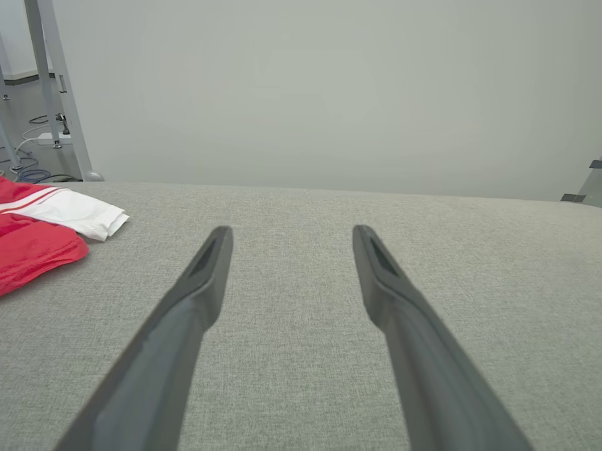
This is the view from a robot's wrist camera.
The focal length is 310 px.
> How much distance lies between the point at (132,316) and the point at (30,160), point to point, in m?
1.476
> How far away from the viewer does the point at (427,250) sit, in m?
0.357
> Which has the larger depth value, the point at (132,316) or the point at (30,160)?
point at (30,160)
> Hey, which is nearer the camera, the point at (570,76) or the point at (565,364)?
point at (565,364)
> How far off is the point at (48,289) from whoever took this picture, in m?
0.247
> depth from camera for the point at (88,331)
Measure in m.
0.222
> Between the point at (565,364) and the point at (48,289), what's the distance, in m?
0.435
